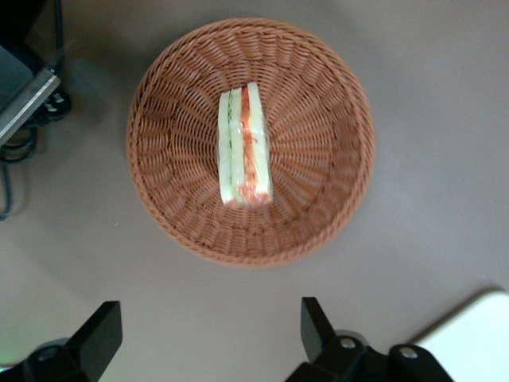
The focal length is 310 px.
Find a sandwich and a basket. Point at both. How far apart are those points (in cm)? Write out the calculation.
Sandwich: pixel (244, 144), depth ≈ 32.2 cm
Basket: pixel (175, 216), depth ≈ 41.2 cm
Gap in the image plane ≈ 12.5 cm
Depth gap = 41.2 - 32.2 = 9.0 cm
Total distance = √(gap in the image plane² + depth gap²) = √(12.5² + 9.0²) = 15.4 cm
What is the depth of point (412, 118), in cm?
39.0
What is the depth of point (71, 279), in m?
0.496
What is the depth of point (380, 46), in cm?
36.9
